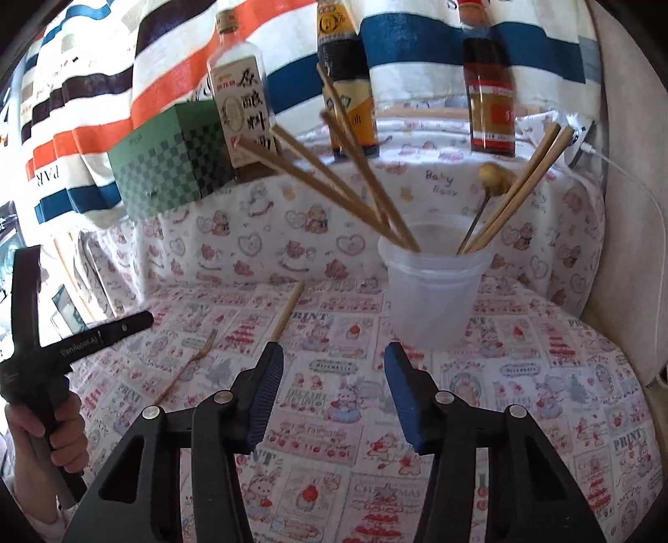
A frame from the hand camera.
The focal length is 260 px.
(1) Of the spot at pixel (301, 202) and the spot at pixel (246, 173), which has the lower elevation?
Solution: spot at pixel (301, 202)
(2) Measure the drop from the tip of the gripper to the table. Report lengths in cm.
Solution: 8.5
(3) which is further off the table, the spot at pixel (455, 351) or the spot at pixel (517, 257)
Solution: spot at pixel (517, 257)
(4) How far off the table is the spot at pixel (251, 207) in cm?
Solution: 11.5
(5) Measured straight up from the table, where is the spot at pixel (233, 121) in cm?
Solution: 22.8
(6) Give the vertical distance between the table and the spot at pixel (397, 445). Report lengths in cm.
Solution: 0.0
